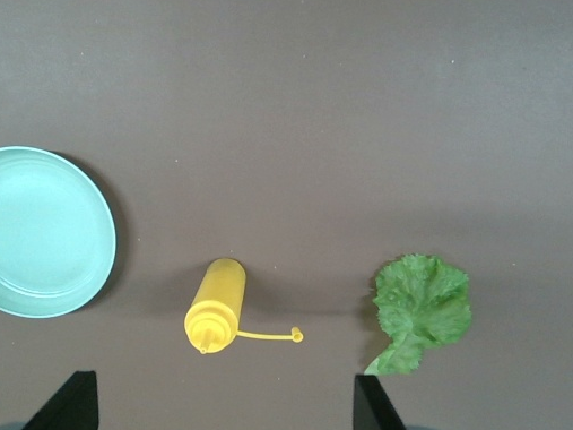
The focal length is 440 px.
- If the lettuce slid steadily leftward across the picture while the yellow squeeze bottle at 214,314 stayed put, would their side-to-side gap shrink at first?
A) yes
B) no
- A
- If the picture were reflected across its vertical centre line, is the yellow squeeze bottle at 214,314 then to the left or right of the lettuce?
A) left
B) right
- B
